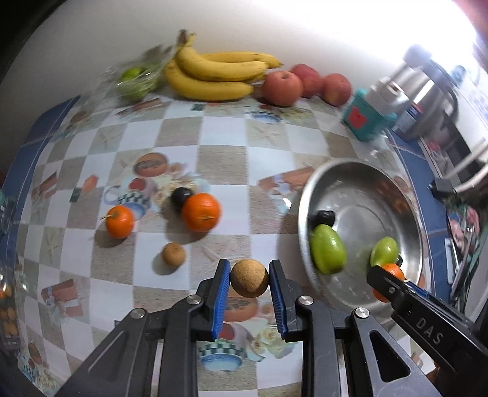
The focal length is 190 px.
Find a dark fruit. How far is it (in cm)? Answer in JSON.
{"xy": [180, 195], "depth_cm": 19.1}
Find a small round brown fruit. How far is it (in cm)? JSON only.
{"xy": [249, 276], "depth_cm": 10.9}
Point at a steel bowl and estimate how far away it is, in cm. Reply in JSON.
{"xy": [405, 202], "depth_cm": 22.7}
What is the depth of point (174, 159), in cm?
22.9
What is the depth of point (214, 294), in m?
0.08
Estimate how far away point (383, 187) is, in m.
0.24
